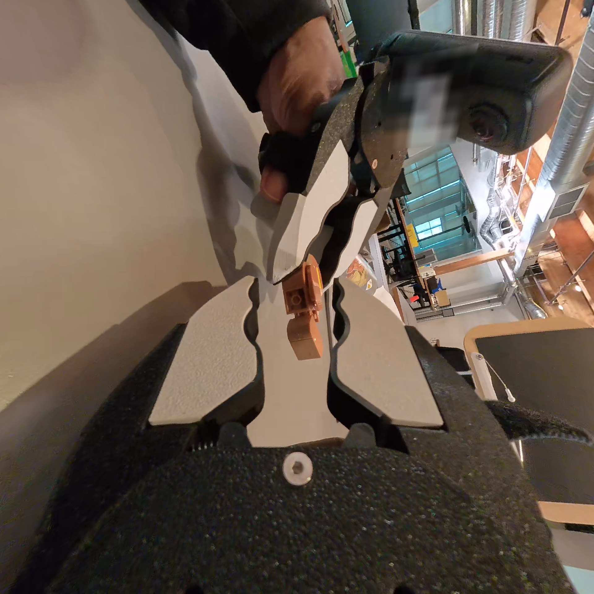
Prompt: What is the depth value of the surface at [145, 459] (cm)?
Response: ~5.4 cm.

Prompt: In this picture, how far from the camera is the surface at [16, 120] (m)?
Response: ~0.099 m.

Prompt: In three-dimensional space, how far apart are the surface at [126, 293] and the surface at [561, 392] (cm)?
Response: ~70.0 cm.

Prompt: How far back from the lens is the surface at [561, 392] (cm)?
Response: ~46.8 cm.

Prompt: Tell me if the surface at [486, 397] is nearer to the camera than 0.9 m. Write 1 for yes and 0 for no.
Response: 1

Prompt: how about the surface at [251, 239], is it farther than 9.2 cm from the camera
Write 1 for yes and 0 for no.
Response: 1

